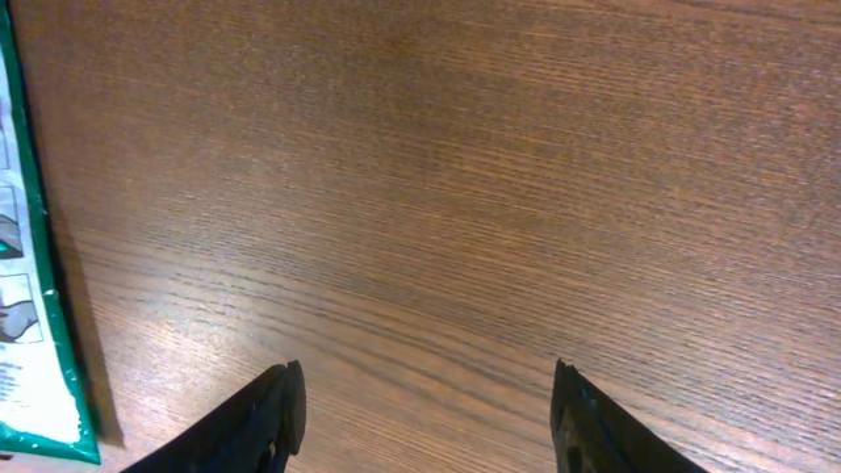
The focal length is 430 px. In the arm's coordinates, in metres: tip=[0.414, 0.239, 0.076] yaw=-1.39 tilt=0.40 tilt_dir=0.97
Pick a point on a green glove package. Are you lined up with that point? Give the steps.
Green glove package: pixel (45, 421)
Spot straight below the gripper: (476, 292)
Offset right in the picture ≈ -0.249 m
Offset up in the picture ≈ -0.099 m
Picture right, in the arm's axes = (cos(yaw), sin(yaw)) = (cos(-1.39), sin(-1.39)) = (0.180, -0.984)
Picture up, in the arm's axes = (-sin(yaw), cos(yaw)) = (0.984, 0.180)
Move = offset right × picture right + offset up × picture up = -0.249 × (0.180, -0.984) + (-0.099) × (0.984, 0.180) = (-0.142, 0.227) m
Goal = tip + move = (0.414, 0.239) + (-0.142, 0.227) = (0.272, 0.466) m
Length of the move = √((-0.142)² + 0.227²) = 0.268 m
Lined up (within 0.02 m)? 0.268 ≥ 0.02, so no
